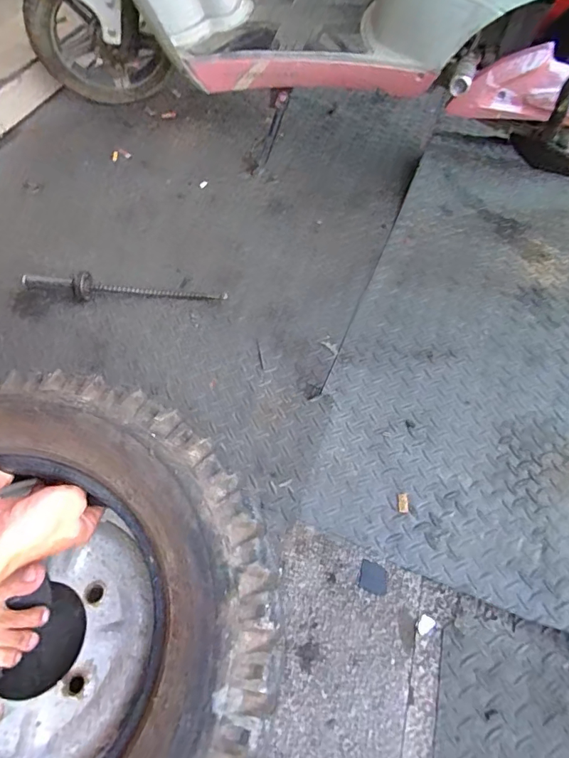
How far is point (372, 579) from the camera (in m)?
0.568
